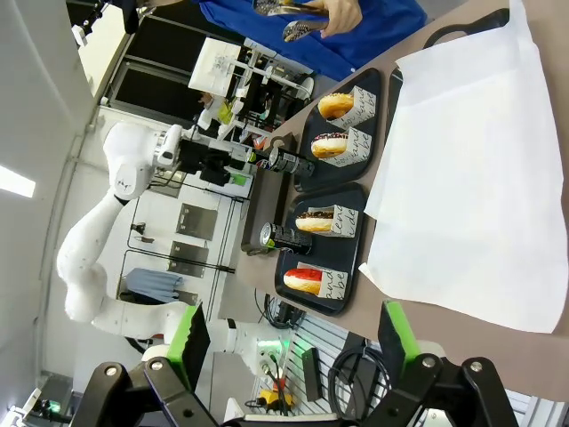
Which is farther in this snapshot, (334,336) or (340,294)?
(334,336)

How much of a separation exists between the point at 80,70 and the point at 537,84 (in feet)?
13.198

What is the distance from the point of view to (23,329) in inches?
105.91

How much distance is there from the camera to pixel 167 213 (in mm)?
4131

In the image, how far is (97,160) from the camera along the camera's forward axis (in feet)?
12.351

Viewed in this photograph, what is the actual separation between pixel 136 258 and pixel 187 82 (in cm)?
260.7

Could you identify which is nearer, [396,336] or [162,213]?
[396,336]

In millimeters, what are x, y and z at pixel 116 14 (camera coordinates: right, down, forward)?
(-2275, -2757, 3278)

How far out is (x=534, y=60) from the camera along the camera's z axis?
27.5cm

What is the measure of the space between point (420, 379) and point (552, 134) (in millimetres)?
336

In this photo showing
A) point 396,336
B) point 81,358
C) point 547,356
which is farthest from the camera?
point 81,358

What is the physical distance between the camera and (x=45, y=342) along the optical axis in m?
3.205

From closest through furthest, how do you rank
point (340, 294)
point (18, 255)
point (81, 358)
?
point (340, 294), point (18, 255), point (81, 358)

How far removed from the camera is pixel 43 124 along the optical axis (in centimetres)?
251.7

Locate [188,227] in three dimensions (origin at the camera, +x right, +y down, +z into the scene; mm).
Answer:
(-1302, 100, 4229)

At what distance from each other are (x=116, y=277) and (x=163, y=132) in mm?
3747

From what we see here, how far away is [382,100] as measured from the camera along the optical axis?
0.609 meters

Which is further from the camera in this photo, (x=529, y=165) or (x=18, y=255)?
(x=18, y=255)

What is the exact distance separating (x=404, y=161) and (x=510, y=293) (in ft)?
0.869

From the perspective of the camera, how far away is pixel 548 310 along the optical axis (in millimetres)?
232

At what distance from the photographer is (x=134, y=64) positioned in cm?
400.2

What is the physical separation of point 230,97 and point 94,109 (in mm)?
1987

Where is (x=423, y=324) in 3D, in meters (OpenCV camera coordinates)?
(0.189, 0.142, 0.396)
